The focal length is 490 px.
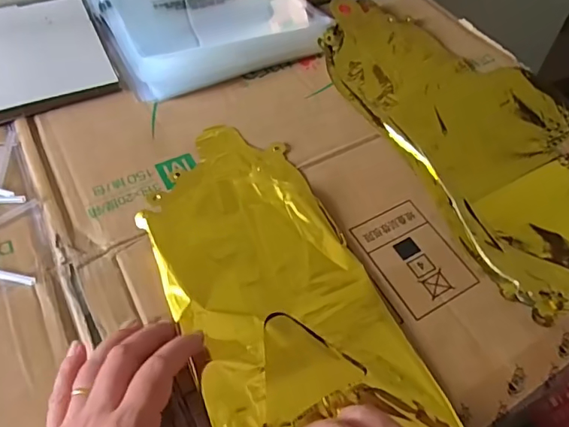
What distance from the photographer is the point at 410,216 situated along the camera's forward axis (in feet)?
1.38

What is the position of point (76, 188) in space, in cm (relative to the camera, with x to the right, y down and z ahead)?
(-17.8, -2.2, 42.9)

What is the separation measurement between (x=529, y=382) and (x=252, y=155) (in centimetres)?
28.4

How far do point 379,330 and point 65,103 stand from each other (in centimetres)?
37.1

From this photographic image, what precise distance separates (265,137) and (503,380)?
281mm

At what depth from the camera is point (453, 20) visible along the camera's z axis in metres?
0.60

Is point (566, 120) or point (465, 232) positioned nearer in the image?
point (465, 232)

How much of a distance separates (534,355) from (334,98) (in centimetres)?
29.7

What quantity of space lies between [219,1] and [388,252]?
374mm

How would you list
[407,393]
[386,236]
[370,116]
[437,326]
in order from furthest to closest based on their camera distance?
[370,116] → [386,236] → [437,326] → [407,393]

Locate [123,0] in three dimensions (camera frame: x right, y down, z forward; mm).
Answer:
(-188, -250, 570)

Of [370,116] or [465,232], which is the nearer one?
[465,232]

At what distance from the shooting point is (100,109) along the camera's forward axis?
1.609ft

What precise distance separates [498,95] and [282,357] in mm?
367

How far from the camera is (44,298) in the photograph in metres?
0.37

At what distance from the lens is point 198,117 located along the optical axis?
485 mm

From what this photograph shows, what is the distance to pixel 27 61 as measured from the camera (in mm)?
517

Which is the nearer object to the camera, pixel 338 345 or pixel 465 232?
pixel 338 345

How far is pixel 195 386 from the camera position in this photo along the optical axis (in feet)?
1.11

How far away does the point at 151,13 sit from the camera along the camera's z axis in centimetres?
56.1

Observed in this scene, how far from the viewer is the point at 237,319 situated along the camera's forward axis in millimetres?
356

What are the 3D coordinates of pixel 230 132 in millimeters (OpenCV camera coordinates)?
(-52, -78, 471)

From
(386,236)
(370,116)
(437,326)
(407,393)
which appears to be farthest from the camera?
(370,116)
